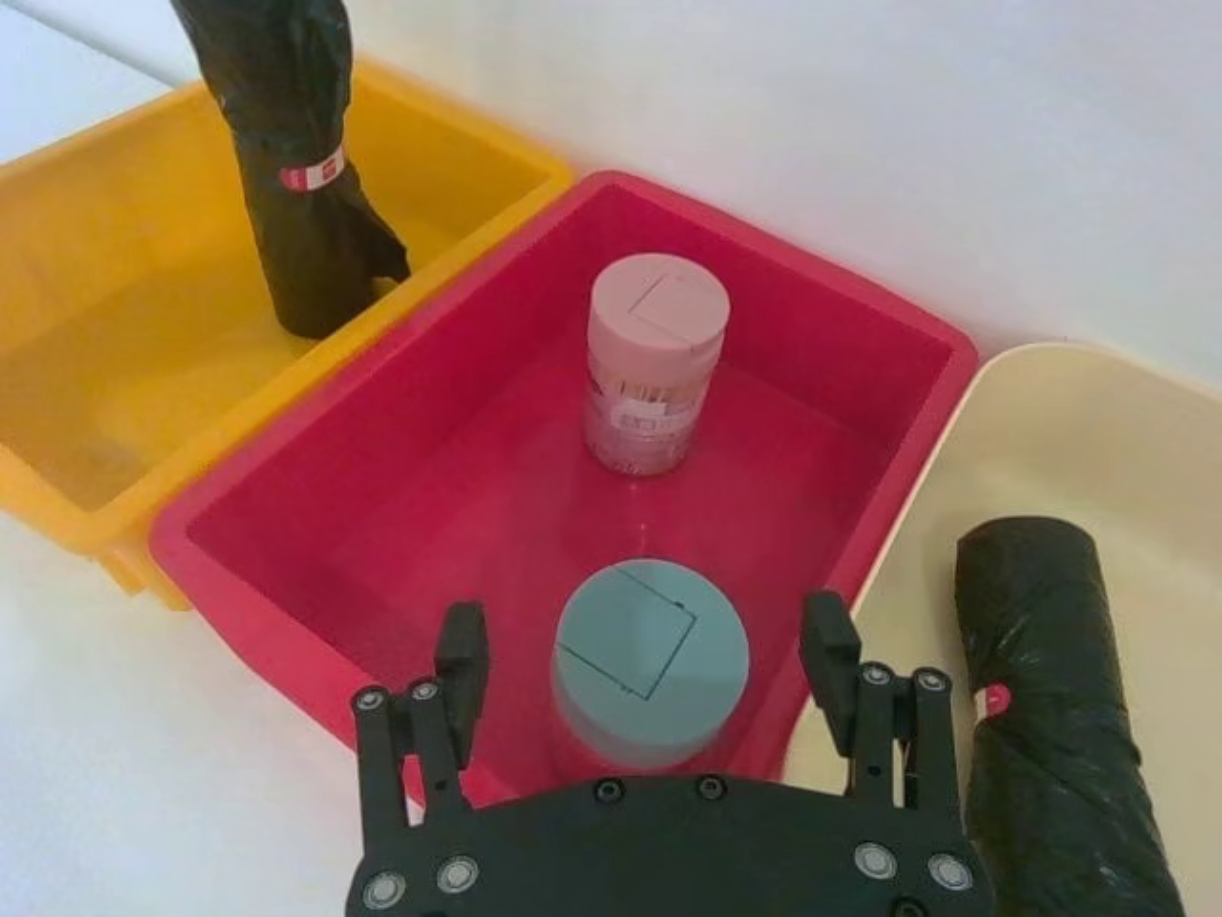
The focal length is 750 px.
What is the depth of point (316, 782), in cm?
24.3
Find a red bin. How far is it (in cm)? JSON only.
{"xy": [382, 554], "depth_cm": 28.7}
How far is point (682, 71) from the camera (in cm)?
30.7
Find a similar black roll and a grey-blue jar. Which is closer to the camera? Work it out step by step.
Similar black roll: pixel (1051, 726), depth ≈ 23.2 cm
Grey-blue jar: pixel (650, 660), depth ≈ 18.7 cm
Comparison: 18.7 < 23.2
Closer: grey-blue jar
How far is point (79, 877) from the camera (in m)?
0.226
